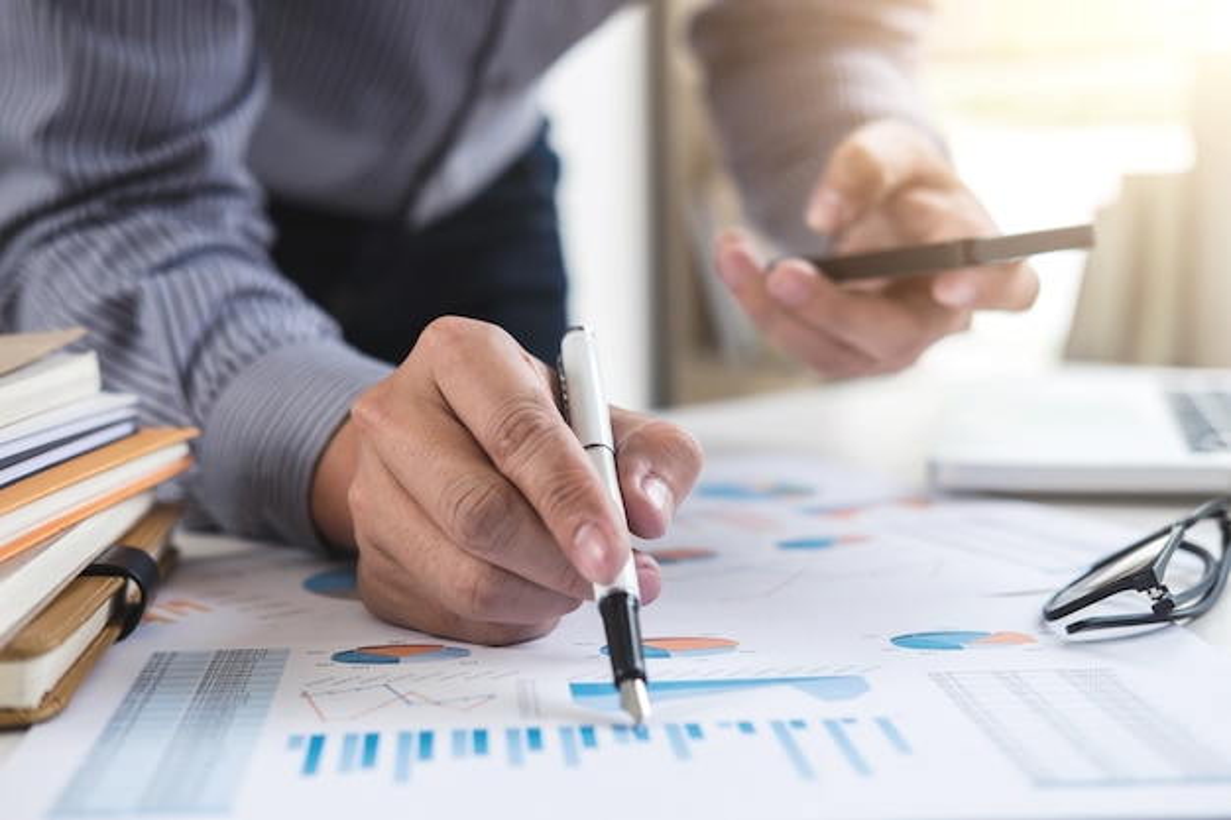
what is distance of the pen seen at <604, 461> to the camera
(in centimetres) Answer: 62.2 centimetres
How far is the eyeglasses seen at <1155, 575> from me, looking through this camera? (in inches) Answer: 25.4 inches
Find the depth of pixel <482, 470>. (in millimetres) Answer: 609 millimetres
